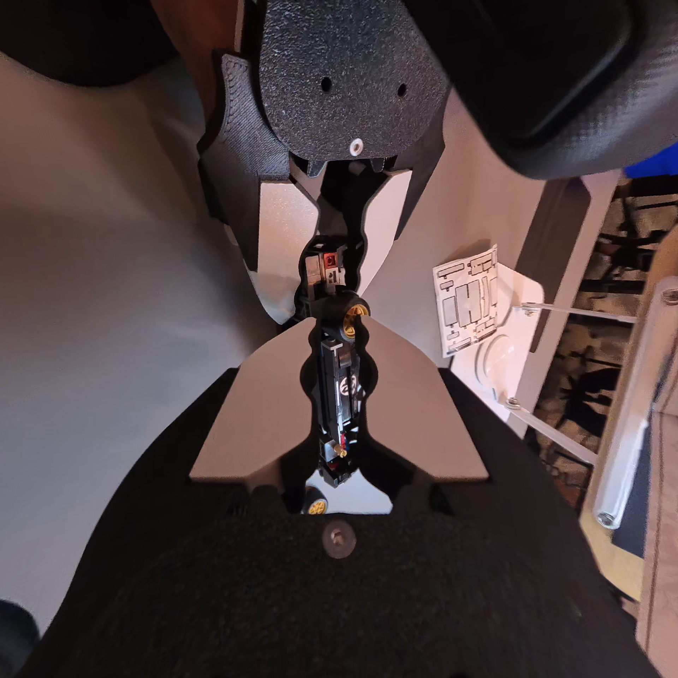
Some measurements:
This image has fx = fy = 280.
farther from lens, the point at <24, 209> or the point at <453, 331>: point at <453, 331>
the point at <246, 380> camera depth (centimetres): 9.0
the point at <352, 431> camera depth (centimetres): 19.1
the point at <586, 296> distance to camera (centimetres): 210.9
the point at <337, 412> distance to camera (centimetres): 17.5
